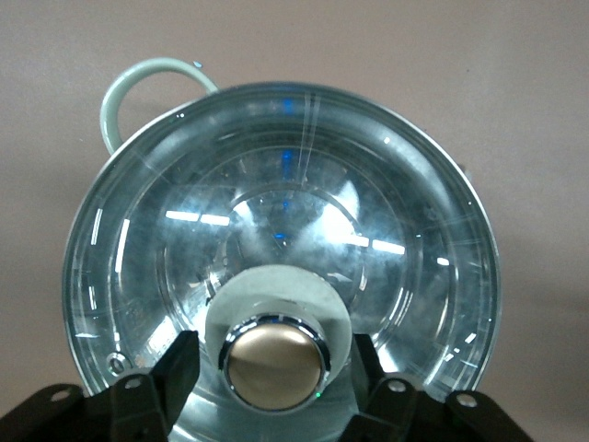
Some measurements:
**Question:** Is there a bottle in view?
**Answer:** No.

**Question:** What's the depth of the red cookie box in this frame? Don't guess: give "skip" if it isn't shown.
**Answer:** skip

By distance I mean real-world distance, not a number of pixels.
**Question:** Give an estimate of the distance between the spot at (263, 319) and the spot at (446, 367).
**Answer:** Roughly 0.139 metres.

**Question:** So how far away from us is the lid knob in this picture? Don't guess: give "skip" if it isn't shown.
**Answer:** Roughly 0.140 metres.

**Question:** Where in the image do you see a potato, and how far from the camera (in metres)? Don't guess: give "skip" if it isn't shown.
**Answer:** skip

